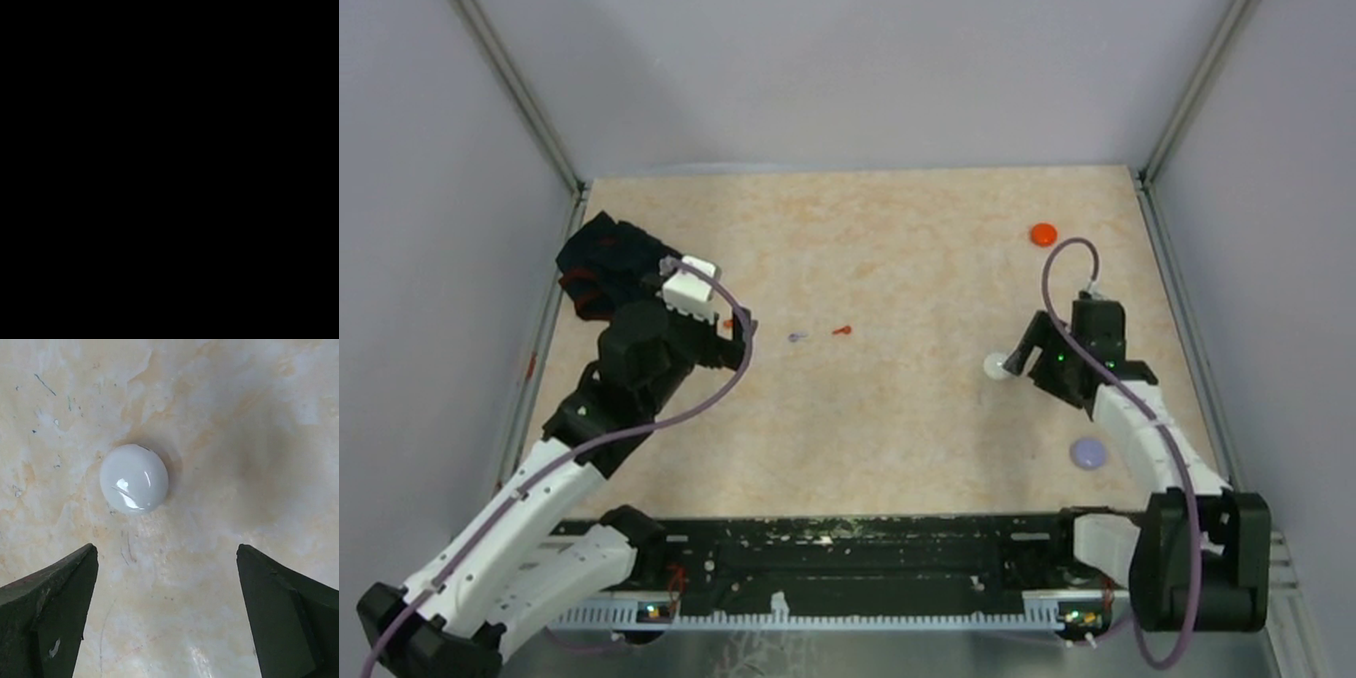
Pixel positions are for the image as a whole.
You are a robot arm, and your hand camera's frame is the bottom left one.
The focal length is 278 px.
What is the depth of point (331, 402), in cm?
14.8
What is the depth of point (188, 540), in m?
0.203
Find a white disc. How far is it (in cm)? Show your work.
Pixel: (135, 477)
Edges: (134, 444), (134, 513)
Span in pixels = 513 - 444 = 69 px
True span: about 4.6 cm
Depth = focal length * true span / span in pixels = 278 * 4.6 / 69 = 18.5 cm
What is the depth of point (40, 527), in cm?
25.5
